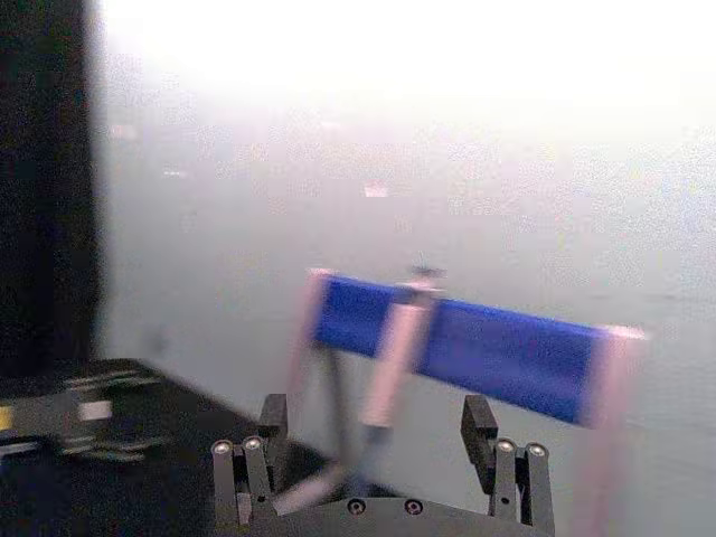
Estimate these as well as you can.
Q1. Pixel (x=648, y=109) is how far from the camera in cm?
A1. 37.0

Q2. Pixel (x=660, y=498) is how far from the camera in cm?
A2. 38.3

Q3. Pixel (x=501, y=416) is how far from the camera in cm?
A3. 46.3

Q4. Pixel (x=487, y=59) is how far from the camera in cm?
A4. 44.6

